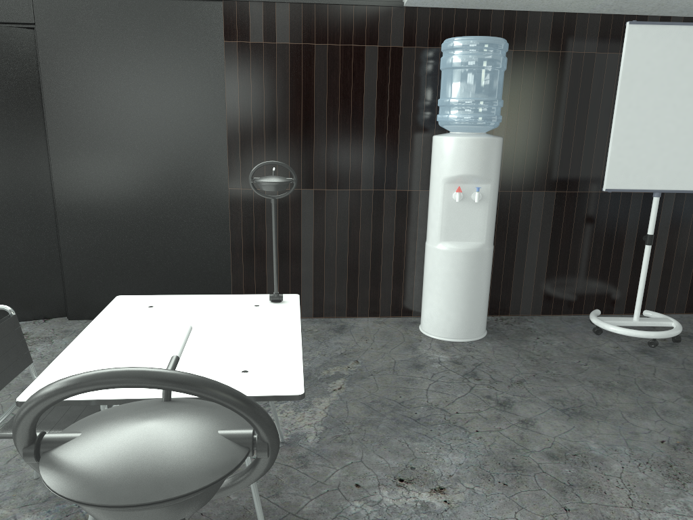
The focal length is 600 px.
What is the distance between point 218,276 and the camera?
397cm

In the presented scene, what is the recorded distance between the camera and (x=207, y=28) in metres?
3.60

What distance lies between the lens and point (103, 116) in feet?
12.0

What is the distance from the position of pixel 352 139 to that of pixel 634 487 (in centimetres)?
246

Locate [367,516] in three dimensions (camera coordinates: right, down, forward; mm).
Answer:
(75, 896, 2099)

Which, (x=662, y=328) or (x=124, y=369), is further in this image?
(x=662, y=328)

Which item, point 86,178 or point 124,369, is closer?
point 124,369

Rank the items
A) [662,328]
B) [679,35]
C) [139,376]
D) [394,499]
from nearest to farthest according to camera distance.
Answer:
[139,376] < [394,499] < [679,35] < [662,328]

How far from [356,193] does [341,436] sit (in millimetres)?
1757

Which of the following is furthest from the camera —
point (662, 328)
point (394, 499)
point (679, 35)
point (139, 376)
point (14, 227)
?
point (662, 328)

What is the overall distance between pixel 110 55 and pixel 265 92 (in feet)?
3.06

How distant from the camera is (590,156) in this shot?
3.97m

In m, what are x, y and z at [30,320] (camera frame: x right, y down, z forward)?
(-2.07, 0.40, 3.94)

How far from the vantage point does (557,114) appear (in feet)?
12.7

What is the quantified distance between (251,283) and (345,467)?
185 cm

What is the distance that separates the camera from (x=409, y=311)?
4.15 m

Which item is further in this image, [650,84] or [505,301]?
[505,301]

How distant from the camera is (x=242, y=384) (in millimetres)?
1559

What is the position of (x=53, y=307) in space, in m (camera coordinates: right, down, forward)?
(-1.94, 0.32, 3.98)

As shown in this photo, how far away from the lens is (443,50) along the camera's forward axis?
11.3 feet

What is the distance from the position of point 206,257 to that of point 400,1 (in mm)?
2014

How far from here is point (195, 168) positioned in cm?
377

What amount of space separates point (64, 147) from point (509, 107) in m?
2.79
